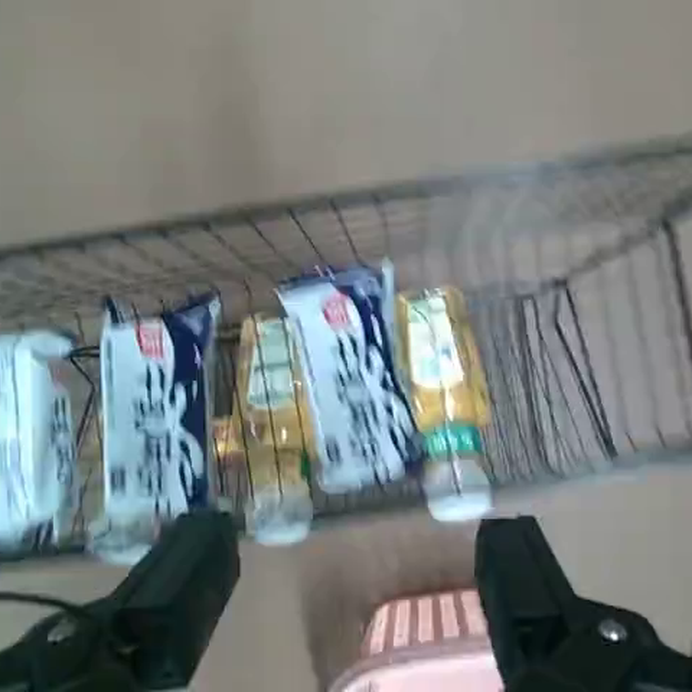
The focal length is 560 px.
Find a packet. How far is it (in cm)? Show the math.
Location: (157, 454)
Edges: (160, 315), (160, 515)
Size in pixels = 515 - 315 = 200 px
Real size ~ 8.1 cm
Depth = focal length * real size / size in pixels = 560 * 8.1 / 200 = 22.7 cm
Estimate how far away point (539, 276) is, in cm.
59.4
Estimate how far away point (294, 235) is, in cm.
59.4
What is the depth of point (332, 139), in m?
0.598
